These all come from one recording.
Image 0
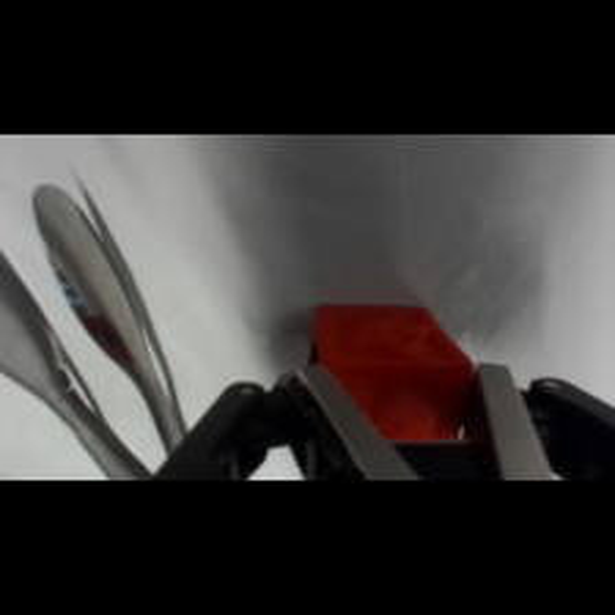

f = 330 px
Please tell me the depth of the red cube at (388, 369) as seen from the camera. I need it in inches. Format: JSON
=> {"estimate_in": 4.4}
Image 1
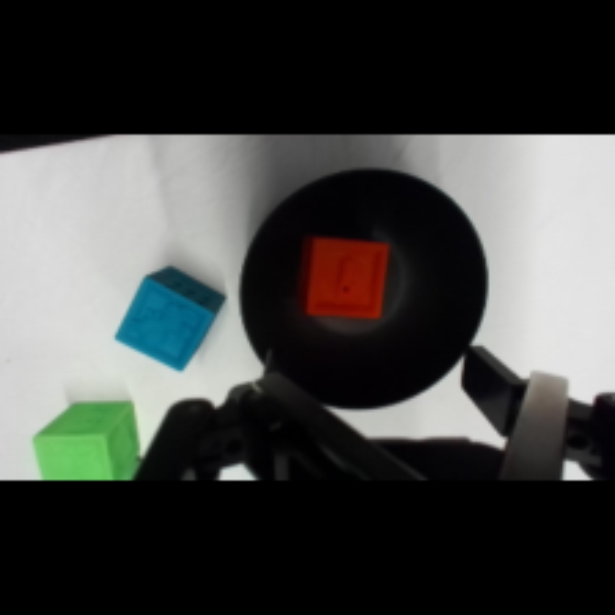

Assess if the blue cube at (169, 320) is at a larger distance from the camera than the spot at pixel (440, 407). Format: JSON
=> {"estimate": false}
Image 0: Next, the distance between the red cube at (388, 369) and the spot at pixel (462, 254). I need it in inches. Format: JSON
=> {"estimate_in": 2.6}
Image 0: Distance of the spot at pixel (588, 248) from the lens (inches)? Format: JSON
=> {"estimate_in": 5.5}
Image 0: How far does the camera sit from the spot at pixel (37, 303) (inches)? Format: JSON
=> {"estimate_in": 6.2}
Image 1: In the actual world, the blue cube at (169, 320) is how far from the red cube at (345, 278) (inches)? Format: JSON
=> {"estimate_in": 5.2}
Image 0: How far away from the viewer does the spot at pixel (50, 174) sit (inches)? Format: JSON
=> {"estimate_in": 5.3}
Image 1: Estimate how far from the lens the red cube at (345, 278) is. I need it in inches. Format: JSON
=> {"estimate_in": 9.1}
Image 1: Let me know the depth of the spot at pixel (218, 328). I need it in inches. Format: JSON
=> {"estimate_in": 11.7}
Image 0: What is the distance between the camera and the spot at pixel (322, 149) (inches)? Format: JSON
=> {"estimate_in": 5.0}
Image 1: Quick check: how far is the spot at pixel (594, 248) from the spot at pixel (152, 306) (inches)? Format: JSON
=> {"estimate_in": 14.7}
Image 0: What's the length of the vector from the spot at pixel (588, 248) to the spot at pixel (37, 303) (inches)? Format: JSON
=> {"estimate_in": 9.8}
